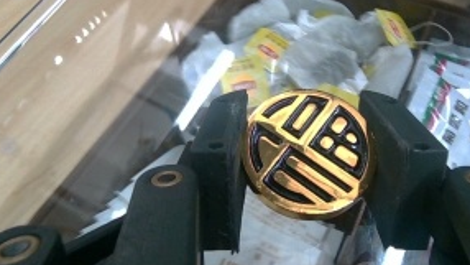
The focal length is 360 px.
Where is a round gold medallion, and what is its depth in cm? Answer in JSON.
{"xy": [309, 165], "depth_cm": 9.0}
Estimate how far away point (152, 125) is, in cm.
20.0
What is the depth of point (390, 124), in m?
0.084
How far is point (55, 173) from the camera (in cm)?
23.3
